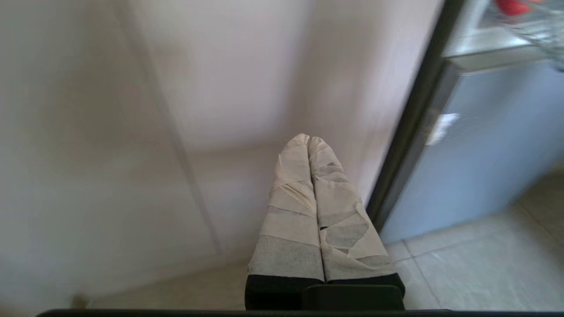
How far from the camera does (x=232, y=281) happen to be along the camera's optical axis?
107.7 cm

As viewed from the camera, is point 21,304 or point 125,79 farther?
point 21,304

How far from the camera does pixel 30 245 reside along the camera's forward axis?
0.683 meters

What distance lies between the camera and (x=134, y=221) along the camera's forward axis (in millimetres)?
729

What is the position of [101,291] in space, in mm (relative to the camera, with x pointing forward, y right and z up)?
(983, -621, -447)

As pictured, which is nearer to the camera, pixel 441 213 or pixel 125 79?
pixel 125 79

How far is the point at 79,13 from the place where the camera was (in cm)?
37.3

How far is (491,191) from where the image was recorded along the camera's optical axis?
3.392ft

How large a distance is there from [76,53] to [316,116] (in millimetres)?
435

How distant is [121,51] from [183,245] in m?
0.641

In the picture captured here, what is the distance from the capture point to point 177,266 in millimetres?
997

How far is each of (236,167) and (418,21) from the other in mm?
476

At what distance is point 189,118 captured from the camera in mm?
543

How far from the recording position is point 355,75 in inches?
22.85

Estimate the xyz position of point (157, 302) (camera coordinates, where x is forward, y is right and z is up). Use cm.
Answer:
(103.0, -44.6, -50.7)

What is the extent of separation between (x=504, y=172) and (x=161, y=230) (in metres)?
1.074

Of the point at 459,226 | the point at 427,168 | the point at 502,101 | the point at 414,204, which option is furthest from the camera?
the point at 459,226
